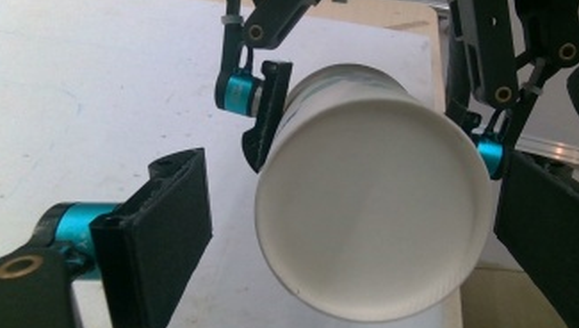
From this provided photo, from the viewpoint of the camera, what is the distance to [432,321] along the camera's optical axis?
22.8cm

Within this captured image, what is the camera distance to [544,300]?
31.8 cm

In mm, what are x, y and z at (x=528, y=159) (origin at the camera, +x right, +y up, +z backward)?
(58, 1, -90)

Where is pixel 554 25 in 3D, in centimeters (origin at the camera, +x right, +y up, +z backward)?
(8.6, 4.5, -11.8)

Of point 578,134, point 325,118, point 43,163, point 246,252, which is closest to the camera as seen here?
point 325,118

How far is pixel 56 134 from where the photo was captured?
32.4 cm

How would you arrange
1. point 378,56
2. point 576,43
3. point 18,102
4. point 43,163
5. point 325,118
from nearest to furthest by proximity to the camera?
point 325,118, point 576,43, point 43,163, point 18,102, point 378,56

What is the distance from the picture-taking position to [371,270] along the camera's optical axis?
0.098m

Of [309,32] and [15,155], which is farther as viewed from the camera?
[309,32]

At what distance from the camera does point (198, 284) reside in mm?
243

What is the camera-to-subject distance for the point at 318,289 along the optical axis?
0.099 metres

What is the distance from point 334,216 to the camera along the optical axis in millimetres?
96

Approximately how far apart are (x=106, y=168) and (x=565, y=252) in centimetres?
29.9

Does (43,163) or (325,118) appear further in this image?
(43,163)

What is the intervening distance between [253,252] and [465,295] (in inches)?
7.84

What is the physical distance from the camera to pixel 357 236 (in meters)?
0.096

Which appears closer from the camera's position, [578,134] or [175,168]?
[175,168]

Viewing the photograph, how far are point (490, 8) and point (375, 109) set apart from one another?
7.4 centimetres

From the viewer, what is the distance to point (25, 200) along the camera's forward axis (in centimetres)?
28.2

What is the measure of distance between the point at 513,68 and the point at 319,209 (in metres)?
0.081

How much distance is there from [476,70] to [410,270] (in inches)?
2.96

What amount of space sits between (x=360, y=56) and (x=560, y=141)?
3.589 feet

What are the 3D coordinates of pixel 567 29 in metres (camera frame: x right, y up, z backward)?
(0.089, 0.043, -0.117)
